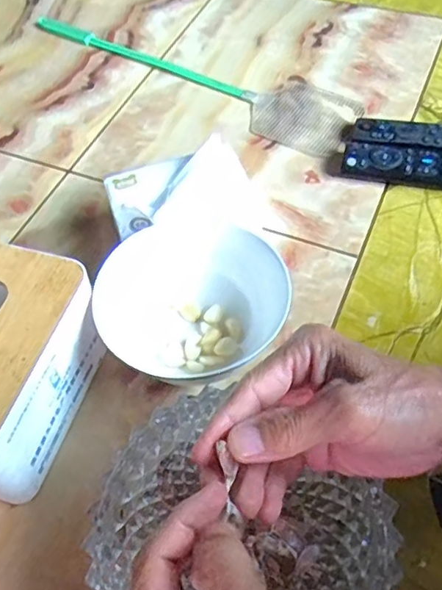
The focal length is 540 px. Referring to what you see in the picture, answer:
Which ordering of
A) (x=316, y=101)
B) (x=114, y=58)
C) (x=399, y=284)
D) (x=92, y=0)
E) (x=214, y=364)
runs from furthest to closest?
(x=92, y=0)
(x=114, y=58)
(x=316, y=101)
(x=399, y=284)
(x=214, y=364)

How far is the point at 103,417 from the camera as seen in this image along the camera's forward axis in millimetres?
409

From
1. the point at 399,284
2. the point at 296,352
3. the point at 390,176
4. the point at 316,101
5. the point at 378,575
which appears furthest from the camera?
the point at 316,101

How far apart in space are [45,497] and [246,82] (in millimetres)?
510

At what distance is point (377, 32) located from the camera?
0.699 metres

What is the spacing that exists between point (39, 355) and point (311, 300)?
231 mm

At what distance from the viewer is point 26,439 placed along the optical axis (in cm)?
34.4

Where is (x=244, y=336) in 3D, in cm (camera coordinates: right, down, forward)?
(1.9, 3.2, 41.9)

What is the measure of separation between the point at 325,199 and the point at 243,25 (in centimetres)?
32.6

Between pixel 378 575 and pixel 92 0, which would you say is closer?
pixel 378 575

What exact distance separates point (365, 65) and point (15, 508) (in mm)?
606

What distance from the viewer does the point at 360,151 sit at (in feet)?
1.782

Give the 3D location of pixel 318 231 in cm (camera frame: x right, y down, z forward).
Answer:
(9.2, -6.0, 50.8)

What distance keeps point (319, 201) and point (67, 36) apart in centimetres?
43.3

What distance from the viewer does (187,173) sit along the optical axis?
45.9cm

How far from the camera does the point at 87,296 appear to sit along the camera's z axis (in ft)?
1.243

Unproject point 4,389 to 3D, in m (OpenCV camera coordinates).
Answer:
(-0.132, 0.057, 0.324)

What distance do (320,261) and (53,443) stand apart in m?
0.274

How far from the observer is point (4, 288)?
0.369 m

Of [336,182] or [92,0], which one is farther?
[92,0]

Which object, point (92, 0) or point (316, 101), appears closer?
point (316, 101)

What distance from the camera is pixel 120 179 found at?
461 mm

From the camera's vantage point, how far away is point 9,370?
0.331m
